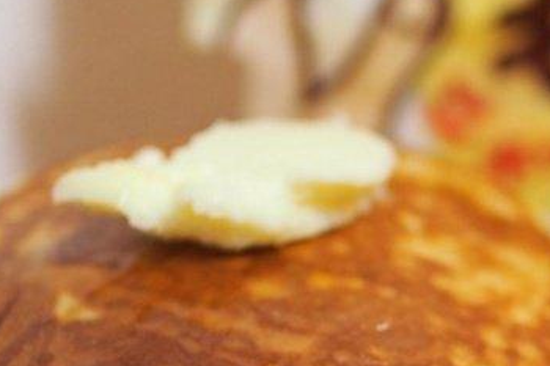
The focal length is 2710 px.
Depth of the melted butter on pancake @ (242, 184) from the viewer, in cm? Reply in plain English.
In this image, the depth of the melted butter on pancake @ (242, 184) is roughly 35.2 centimetres.
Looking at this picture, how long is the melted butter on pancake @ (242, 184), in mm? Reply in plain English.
At its longest, the melted butter on pancake @ (242, 184) measures roughly 44 millimetres.
